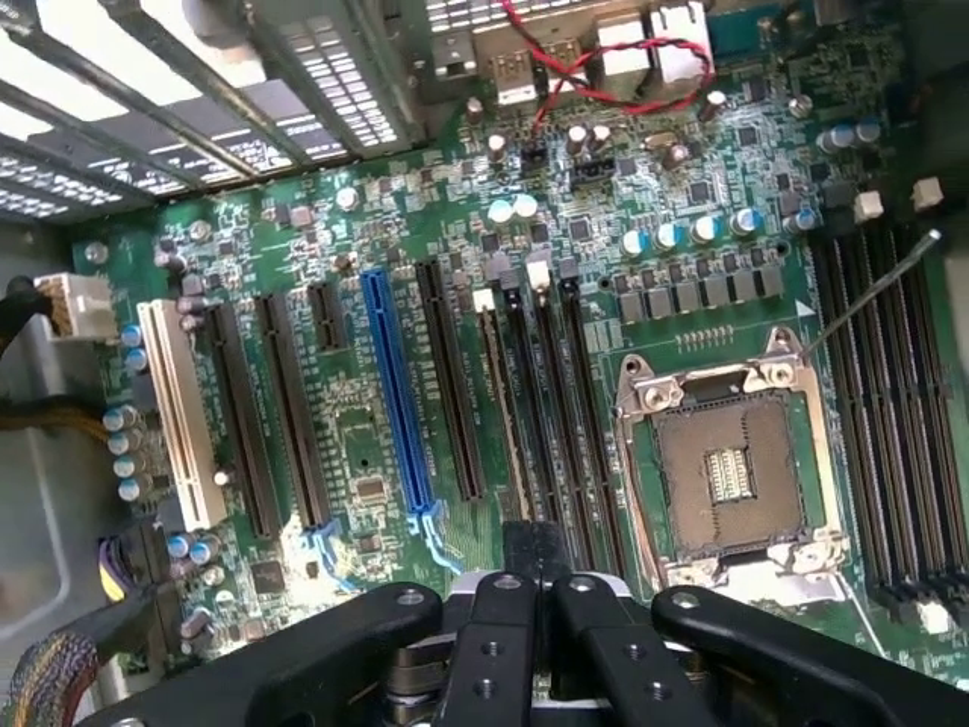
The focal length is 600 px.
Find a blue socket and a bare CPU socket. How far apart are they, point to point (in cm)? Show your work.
Blue socket: pixel (397, 394), depth ≈ 21.8 cm
Bare CPU socket: pixel (727, 471), depth ≈ 22.2 cm
Offset across the image ≈ 12.6 cm
Depth offset = 22.2 − 21.8 = 0.4 cm
Total distance = √(offset across the image² + depth offset²) = √(12.6² + 0.4²) = 12.6 cm
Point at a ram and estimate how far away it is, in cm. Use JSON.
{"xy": [503, 417], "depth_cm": 22.3}
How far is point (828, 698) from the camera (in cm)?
8.1
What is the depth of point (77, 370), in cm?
22.4
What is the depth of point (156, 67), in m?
0.137
